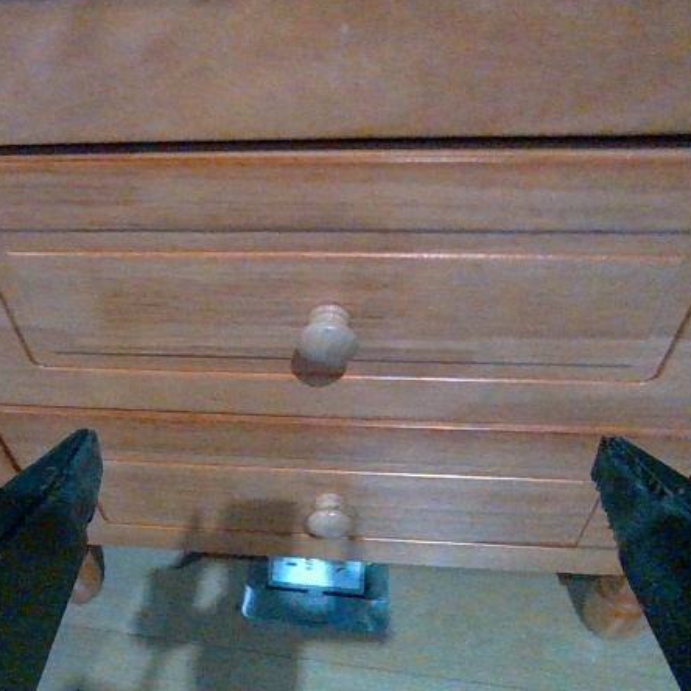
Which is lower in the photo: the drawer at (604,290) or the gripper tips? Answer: In the photo, the gripper tips appear lower than the drawer at (604,290).
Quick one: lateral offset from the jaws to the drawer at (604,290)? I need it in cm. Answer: Around 12.0 centimeters to the right.
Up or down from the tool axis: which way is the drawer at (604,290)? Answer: It's down.
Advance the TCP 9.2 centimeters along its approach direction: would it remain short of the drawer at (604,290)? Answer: Yep.
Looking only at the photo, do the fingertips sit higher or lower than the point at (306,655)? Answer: In the photo, the fingertips appear higher than the point at (306,655).
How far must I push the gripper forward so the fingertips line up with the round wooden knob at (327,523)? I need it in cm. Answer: Around 17.9 centimeters forward.
